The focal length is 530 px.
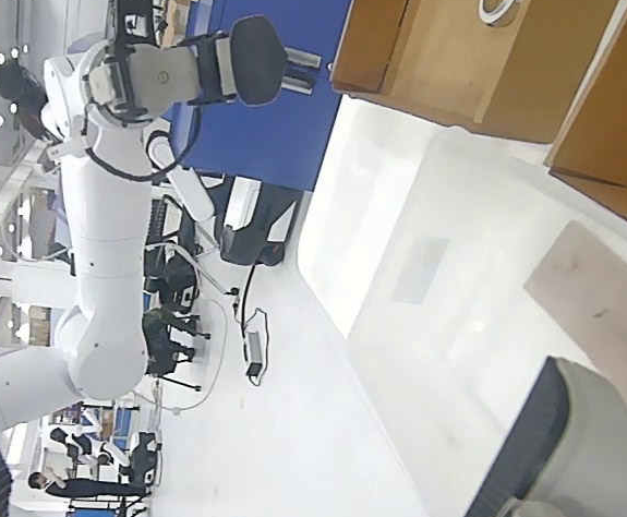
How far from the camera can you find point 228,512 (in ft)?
8.439

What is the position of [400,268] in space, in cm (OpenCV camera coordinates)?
(7.2, 0.9, 43.5)

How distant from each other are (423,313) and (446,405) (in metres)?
0.086

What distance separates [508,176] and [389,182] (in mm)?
181

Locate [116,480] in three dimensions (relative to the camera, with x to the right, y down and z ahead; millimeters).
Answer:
(-1424, 1644, 3585)

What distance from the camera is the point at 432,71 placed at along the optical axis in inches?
23.53

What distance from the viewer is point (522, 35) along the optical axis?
0.394 meters

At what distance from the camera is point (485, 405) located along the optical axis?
0.434m

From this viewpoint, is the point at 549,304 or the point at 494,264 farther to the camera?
the point at 494,264

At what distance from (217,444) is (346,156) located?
8.255 ft

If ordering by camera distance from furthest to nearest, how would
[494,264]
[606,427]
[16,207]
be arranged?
[16,207] > [494,264] > [606,427]

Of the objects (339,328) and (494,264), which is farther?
(339,328)

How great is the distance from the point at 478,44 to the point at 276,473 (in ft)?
6.591

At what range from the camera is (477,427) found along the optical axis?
43.6 cm

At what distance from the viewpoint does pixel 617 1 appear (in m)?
0.407

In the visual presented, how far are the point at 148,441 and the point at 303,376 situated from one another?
2055 millimetres

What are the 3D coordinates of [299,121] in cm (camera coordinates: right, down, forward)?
(-2.9, -36.7, 152.9)

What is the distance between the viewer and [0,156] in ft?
22.750

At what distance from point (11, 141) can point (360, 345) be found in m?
7.940

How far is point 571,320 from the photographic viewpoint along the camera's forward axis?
1.264 feet

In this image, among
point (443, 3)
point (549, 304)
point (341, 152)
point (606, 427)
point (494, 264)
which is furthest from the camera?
point (341, 152)

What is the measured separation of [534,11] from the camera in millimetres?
390

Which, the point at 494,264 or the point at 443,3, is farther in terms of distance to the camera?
the point at 443,3
